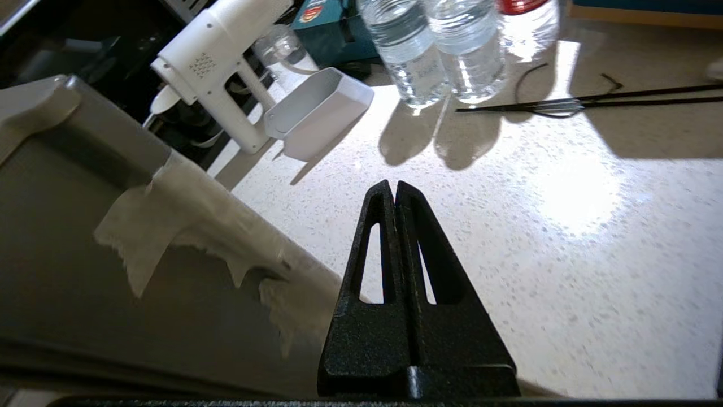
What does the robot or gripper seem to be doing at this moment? Hovering over the counter with closed jaws
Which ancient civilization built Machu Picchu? The Inca
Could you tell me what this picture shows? A black gripper with closed jaws points over a speckled white counter holding clear bottles, thin black stick-like items and a white device, with a grey bin-like object on the left.
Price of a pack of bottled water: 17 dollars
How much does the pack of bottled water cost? 17 dollars
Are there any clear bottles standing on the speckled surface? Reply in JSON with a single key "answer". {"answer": "yes"}
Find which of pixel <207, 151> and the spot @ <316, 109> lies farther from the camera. That would be pixel <207, 151>.
